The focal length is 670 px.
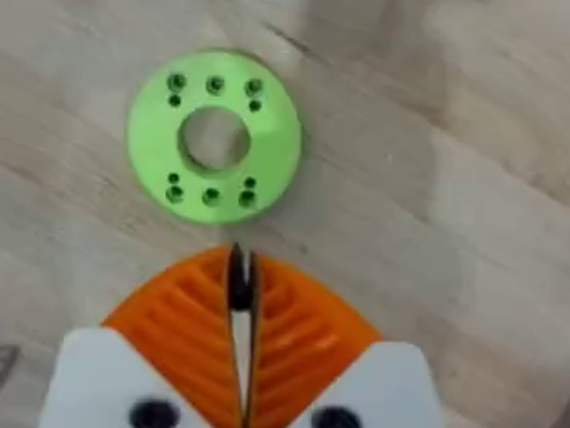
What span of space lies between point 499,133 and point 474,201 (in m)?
0.039

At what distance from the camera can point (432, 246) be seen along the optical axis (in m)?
0.386

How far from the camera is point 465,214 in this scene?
38.0 centimetres

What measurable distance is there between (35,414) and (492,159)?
0.318 metres

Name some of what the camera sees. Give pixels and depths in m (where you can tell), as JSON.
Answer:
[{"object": "small dark screw", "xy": [237, 279]}, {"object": "green disc", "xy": [215, 133], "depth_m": 0.358}]

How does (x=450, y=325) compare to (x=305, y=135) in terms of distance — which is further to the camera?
(x=450, y=325)

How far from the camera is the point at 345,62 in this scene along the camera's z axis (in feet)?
1.147

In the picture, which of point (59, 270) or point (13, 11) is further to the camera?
point (59, 270)

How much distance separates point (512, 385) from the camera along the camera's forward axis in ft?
1.372

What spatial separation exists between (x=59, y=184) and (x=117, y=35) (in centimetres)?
8.9

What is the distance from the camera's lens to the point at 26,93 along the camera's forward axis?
1.136ft

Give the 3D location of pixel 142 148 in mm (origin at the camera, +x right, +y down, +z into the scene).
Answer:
(-75, -34, 346)

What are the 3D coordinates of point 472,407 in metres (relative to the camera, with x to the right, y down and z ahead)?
(0.117, 0.121, 0.423)

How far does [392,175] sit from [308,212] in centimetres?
5.0

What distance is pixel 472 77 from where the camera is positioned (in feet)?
1.166

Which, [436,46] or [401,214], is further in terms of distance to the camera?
[401,214]

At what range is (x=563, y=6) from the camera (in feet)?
1.134

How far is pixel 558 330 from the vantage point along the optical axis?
1.335 feet
